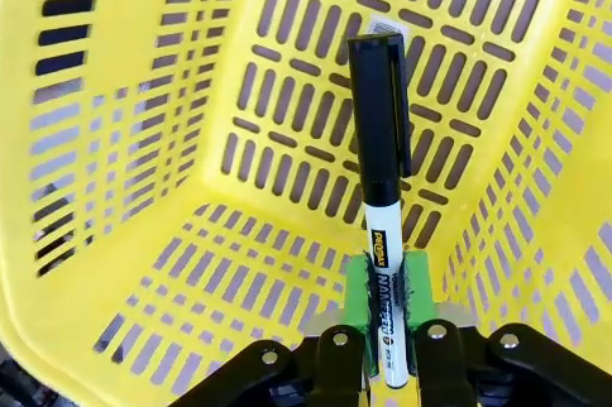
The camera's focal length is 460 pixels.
[INFO] the black cap located at 374,56 - width: 1.4 centimetres
[INFO] length (the black cap located at 374,56): 4.8 centimetres
[INFO] the black cap located at 374,56 distance to camera: 11.6 centimetres
